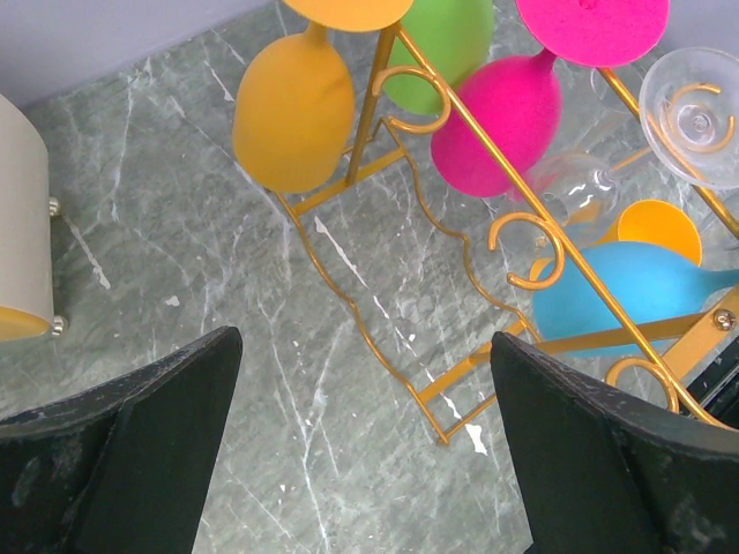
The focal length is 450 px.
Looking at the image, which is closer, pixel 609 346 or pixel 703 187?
pixel 703 187

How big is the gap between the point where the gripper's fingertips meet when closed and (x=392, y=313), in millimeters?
365

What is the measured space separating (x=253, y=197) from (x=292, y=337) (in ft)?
0.542

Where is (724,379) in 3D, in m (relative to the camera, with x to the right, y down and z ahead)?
(0.453, 0.126, 0.567)

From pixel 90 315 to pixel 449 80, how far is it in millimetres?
407

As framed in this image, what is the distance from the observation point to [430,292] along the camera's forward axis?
20.73 inches

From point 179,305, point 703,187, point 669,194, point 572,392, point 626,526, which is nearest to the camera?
point 626,526

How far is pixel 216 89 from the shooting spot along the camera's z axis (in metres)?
0.536

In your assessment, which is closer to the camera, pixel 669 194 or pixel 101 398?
pixel 101 398

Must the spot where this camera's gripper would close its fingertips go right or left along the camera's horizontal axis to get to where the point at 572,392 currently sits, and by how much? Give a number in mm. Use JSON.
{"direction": "right", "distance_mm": 41}

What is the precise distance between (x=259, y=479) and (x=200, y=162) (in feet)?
1.147

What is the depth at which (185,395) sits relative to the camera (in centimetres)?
10.6

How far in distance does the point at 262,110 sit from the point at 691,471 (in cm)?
26.7

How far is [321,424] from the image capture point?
47.2 cm

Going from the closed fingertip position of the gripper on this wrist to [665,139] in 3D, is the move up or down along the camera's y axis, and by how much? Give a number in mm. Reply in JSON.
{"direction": "up", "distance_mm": 84}

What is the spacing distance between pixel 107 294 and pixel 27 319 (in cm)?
14.2

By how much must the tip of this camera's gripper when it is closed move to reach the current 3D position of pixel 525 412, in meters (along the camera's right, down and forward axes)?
(0.039, 0.015, -0.034)

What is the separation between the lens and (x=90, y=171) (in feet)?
1.599

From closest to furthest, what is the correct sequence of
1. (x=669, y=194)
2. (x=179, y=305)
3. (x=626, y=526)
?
1. (x=626, y=526)
2. (x=179, y=305)
3. (x=669, y=194)

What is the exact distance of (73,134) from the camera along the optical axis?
19.42 inches

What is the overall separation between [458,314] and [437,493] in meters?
0.196

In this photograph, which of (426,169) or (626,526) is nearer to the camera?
(626,526)

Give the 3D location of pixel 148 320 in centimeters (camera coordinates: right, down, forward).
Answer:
(-22.7, 4.1, 46.4)

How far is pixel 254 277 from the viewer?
19.45 inches

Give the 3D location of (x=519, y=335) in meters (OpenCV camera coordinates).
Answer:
(0.178, 0.065, 0.533)

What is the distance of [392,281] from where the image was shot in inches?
20.53

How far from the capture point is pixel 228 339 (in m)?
0.142
